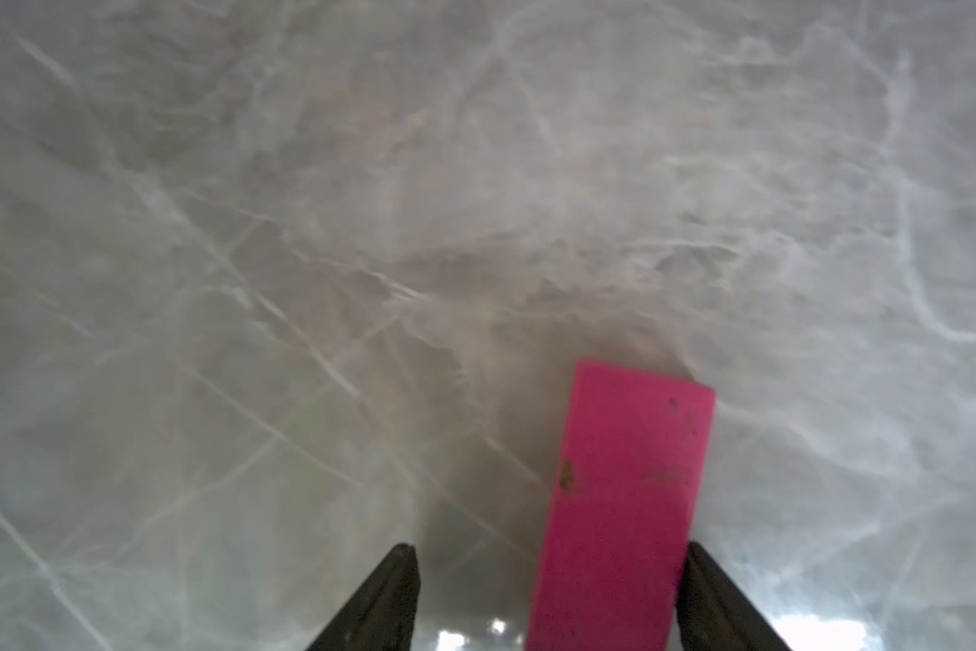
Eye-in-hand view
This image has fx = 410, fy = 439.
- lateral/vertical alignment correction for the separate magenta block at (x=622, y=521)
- Right by 16mm and up by 19mm
